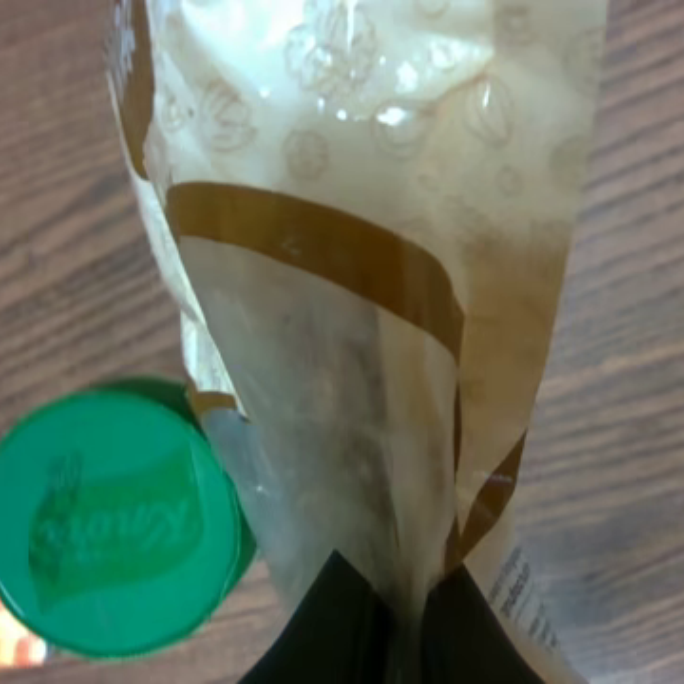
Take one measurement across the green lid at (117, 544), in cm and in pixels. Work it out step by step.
True size: about 6.4 cm
Edges: (48, 405), (167, 645)
Size in the image = sqrt((167 - 48)^2 + (645 - 405)^2) = 268 px
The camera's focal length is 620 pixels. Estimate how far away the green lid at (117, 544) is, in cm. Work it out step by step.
Depth = focal length * true size / size in the image = 620 * 6.4 / 268 = 14.8 cm
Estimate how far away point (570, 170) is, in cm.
21.6
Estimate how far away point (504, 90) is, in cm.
21.6
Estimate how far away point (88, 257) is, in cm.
22.7
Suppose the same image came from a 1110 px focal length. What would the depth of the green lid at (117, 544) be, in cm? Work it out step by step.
Depth = focal length * true size / size in the image = 1110 * 6.4 / 268 = 26.5 cm
